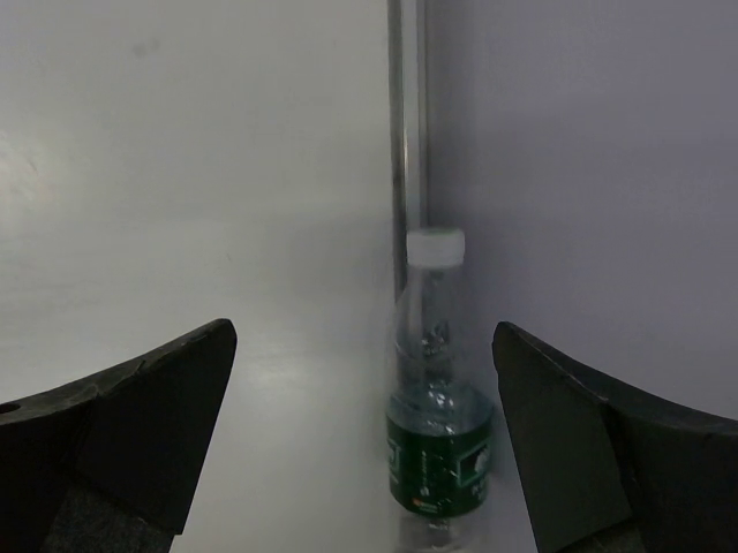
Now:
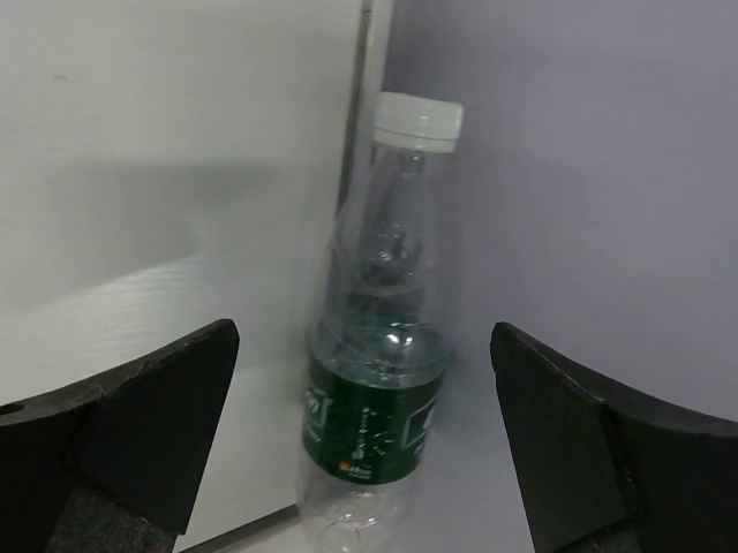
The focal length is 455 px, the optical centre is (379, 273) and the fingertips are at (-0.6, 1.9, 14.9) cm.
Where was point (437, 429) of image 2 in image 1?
[496, 477]
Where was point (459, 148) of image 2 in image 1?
[471, 259]
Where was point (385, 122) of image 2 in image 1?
[416, 253]
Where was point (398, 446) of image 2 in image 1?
[455, 484]
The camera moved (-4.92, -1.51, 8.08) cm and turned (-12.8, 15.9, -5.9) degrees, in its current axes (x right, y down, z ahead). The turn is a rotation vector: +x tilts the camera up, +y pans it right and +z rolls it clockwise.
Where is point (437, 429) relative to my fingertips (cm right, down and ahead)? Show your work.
In image 1: (496, 477)
Lens distortion: small
Corrected for the turn = (496, 477) rotated by (12.8, -15.9, 5.9) degrees = (349, 364)
Parallax in x = 349 - 437 = -88 px
Pixels from centre = 349 - 379 = -30 px
Depth = (focal length * move right - pixels from centre * move ahead) / parallax = (455 * (-4.92) - (-30) * 8.08) / (-88) = (-2238.6 - (-242.4)) / (-88) = -1996.2 / (-88) = 22.7 cm
Right of the camera = (x - centre x) * depth / focal length = (437 - 379) * 22.7 / 455 = 2.9 cm
Down from the camera = (y - centre y) * depth / focal length = (429 - 273) * 22.7 / 455 = 7.8 cm
From the fingertips = (right, down, depth) - fingertips = (2.9, 7.8, 22.7) - (-0.6, 1.9, 14.9) = (3.5, 5.9, 7.8) cm
Between the fingers? no
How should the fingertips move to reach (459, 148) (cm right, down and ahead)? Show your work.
In image 1: (471, 259)
Lens distortion: small
Corrected for the turn = (471, 259) rotated by (12.8, -15.9, 5.9) degrees = (350, 159)
Parallax in x = 350 - 459 = -109 px
Pixels from centre = 350 - 379 = -29 px
Depth = (focal length * move right - pixels from centre * move ahead) / parallax = (455 * (-4.92) - (-29) * 8.08) / (-109) = (-2238.6 - (-234.32)) / (-109) = -2004.28 / (-109) = 18.4 cm
Right of the camera = (x - centre x) * depth / focal length = (459 - 379) * 18.4 / 455 = 3.2 cm
Down from the camera = (y - centre y) * depth / focal length = (148 - 273) * 18.4 / 455 = -5.1 cm
From the fingertips = (right, down, depth) - fingertips = (3.2, -5.1, 18.4) - (-0.6, 1.9, 14.9) = (3.8, -7.0, 3.5) cm
Between the fingers? no
